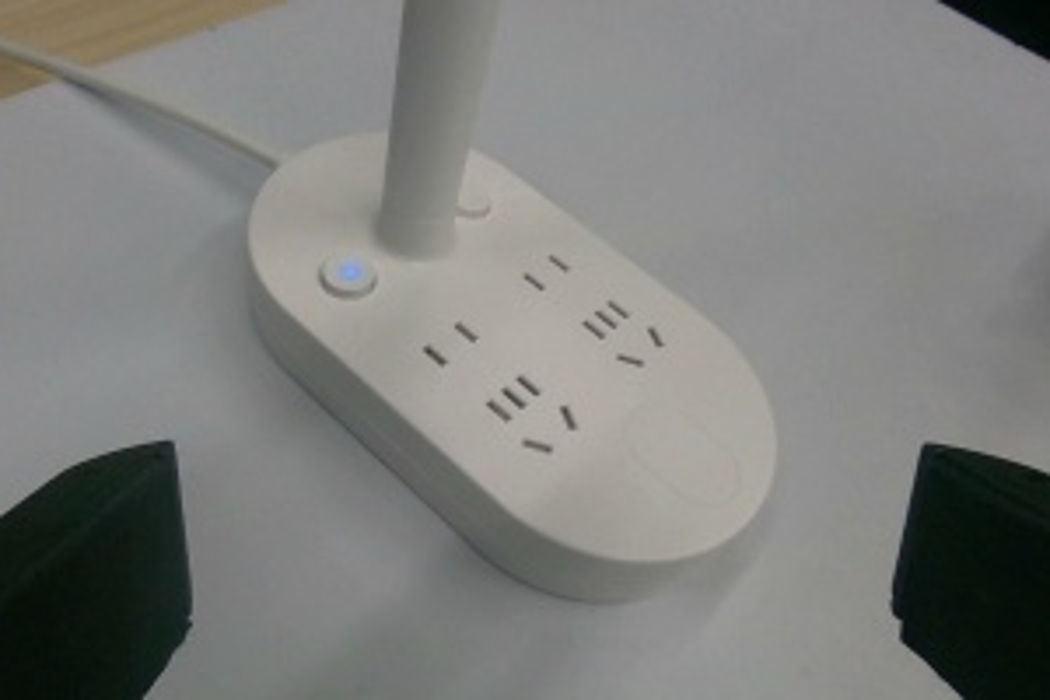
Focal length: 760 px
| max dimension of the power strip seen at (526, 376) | 18 cm |
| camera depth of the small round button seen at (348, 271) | 22 cm |
